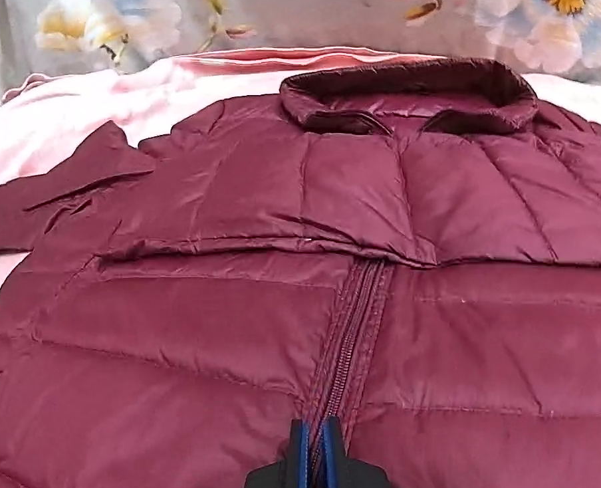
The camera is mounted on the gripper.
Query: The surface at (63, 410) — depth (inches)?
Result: About 5.6 inches
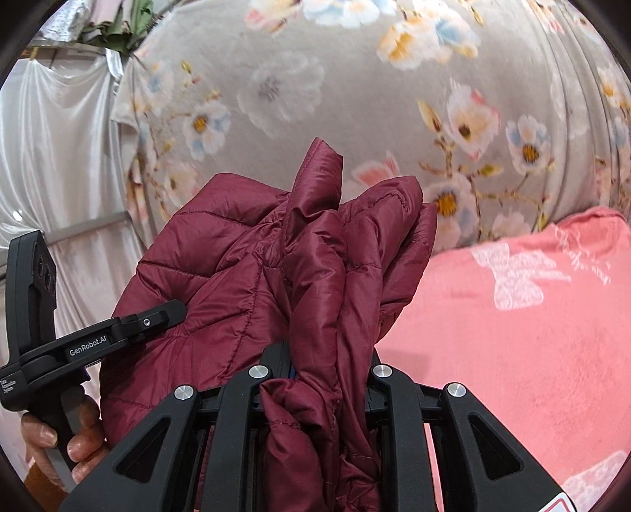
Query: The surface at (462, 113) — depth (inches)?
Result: About 15.5 inches
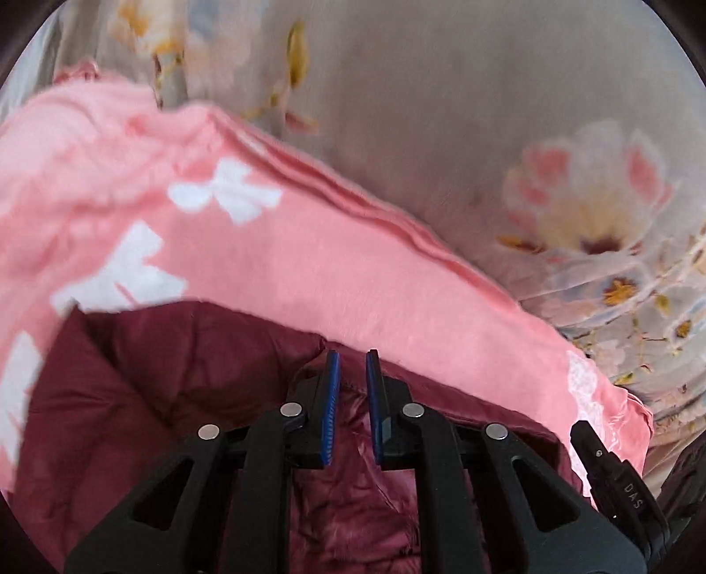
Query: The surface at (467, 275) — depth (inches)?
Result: About 11.6 inches
